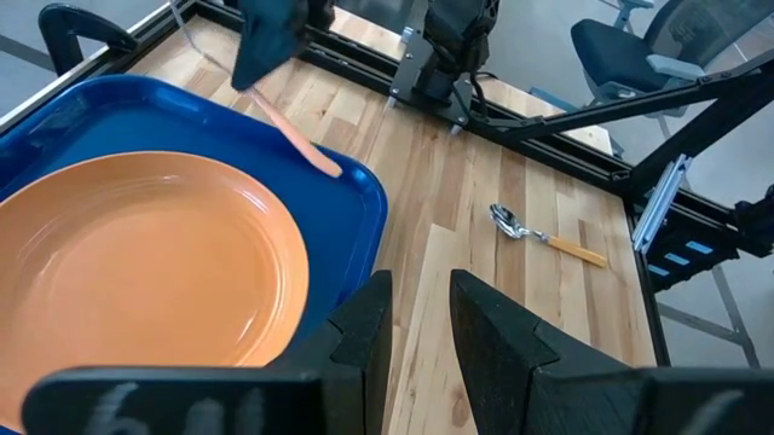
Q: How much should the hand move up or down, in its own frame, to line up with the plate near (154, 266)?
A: down 10.0 centimeters
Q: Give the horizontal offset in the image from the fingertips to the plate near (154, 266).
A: left 22.1 centimeters
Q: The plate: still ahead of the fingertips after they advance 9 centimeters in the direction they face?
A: yes
